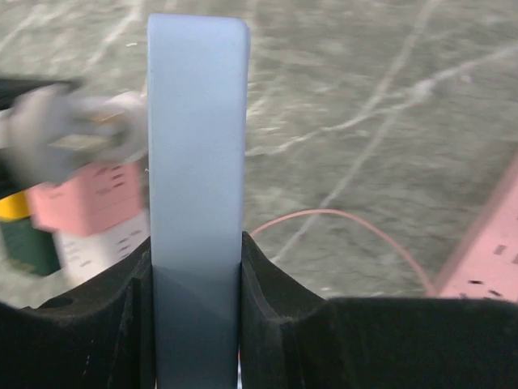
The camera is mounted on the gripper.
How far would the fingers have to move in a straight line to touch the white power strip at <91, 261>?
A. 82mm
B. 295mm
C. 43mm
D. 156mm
D. 156mm

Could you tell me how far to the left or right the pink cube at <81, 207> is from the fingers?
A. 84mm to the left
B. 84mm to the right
A. 84mm to the left

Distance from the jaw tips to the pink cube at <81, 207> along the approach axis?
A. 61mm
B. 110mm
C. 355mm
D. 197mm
A. 61mm

